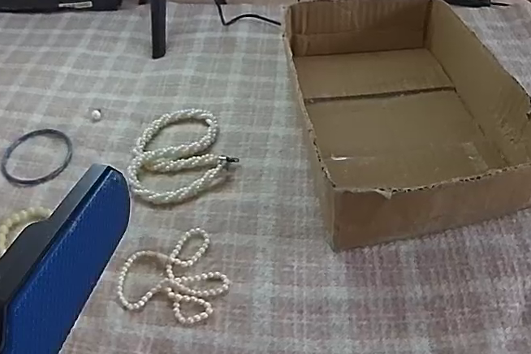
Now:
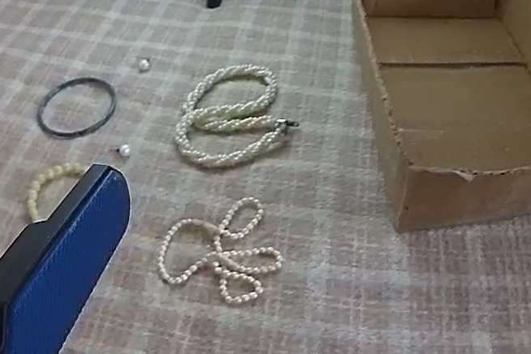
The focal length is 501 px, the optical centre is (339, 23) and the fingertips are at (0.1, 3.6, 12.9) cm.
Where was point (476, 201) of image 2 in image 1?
[401, 218]
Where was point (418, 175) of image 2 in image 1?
[342, 197]
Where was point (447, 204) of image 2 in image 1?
[374, 222]
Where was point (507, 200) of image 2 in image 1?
[431, 215]
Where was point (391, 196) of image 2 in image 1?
[326, 219]
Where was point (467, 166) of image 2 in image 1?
[388, 184]
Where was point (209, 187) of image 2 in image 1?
[160, 222]
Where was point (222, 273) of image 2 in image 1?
[175, 298]
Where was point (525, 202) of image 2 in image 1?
[452, 215]
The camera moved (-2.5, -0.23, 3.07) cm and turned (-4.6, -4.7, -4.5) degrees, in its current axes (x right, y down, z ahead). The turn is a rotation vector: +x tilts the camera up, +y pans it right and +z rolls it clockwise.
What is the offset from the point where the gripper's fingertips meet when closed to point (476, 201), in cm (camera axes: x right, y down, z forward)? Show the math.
Match in image 1: (401, 218)
Lens distortion: too large to triangulate
Estimated depth ~ 27.7 cm
Right of the camera ~ 8.1 cm
Down from the camera ~ 10.6 cm
From the fingertips = (right, down, depth) - fingertips = (8.1, 10.6, 27.7) - (0.1, 3.6, 12.9) = (8.0, 7.0, 14.8) cm
If I closed now, would that point be between the fingertips? no
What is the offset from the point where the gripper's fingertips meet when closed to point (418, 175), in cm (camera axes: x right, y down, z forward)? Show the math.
Match in image 1: (342, 197)
Lens distortion: too large to triangulate
Estimated depth ~ 26.2 cm
Right of the camera ~ 4.3 cm
Down from the camera ~ 8.3 cm
From the fingertips = (right, down, depth) - fingertips = (4.3, 8.3, 26.2) - (0.1, 3.6, 12.9) = (4.2, 4.7, 13.3) cm
If I closed now, would that point be between the fingertips? no
